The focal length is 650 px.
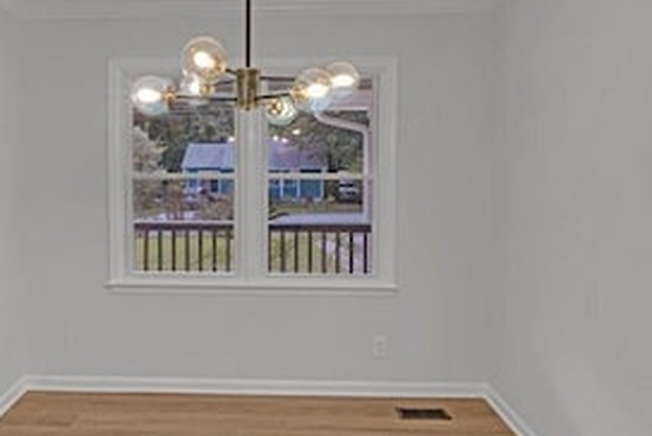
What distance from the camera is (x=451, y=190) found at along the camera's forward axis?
4.35m

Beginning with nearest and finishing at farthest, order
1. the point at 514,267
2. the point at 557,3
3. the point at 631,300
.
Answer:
1. the point at 631,300
2. the point at 557,3
3. the point at 514,267

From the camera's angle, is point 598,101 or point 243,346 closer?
point 598,101

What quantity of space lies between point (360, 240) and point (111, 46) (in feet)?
6.92

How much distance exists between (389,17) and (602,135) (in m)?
1.77

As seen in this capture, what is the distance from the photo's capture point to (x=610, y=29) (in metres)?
2.82

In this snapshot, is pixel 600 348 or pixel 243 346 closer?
pixel 600 348

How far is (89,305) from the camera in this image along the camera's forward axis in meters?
4.26

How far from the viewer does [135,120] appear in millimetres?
4272

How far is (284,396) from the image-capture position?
14.3 ft

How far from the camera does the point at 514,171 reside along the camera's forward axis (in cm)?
395

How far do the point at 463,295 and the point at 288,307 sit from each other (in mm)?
1148

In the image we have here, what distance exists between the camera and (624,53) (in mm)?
2706

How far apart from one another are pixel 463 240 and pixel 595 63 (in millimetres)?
1682

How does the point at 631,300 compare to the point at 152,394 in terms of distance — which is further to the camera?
the point at 152,394

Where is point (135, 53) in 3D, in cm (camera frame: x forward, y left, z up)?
(409, 126, 108)

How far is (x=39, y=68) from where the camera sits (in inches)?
160

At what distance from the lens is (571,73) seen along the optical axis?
3175 millimetres

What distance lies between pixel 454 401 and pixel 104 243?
98.9 inches

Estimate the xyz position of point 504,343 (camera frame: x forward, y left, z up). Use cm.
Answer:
(418, -106, -75)

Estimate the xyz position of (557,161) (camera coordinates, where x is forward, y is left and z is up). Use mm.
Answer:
(3367, -1128, 293)

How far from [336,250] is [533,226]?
132cm

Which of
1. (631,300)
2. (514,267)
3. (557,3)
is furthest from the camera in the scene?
(514,267)
